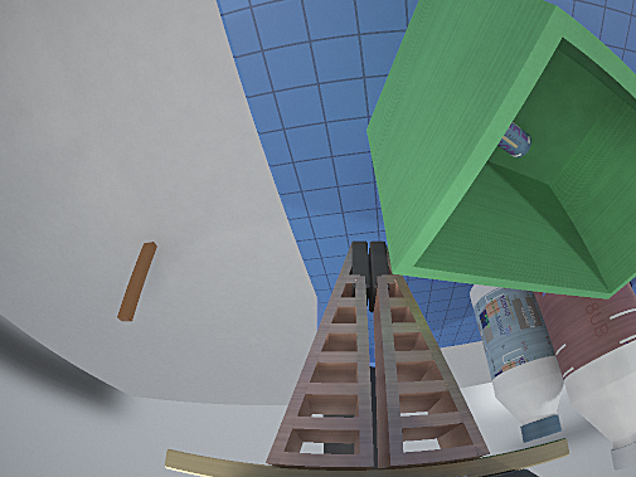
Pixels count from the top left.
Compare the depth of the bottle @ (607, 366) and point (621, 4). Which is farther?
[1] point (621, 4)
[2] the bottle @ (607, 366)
[2]
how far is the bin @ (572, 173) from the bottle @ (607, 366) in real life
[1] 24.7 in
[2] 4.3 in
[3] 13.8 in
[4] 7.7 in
[2]
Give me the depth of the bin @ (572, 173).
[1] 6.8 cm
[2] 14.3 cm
[2]
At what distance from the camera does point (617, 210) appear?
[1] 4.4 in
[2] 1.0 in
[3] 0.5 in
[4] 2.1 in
[1]
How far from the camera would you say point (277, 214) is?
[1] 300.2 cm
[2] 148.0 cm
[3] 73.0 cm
[2]
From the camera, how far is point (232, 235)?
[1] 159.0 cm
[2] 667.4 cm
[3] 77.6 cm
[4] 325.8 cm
[1]
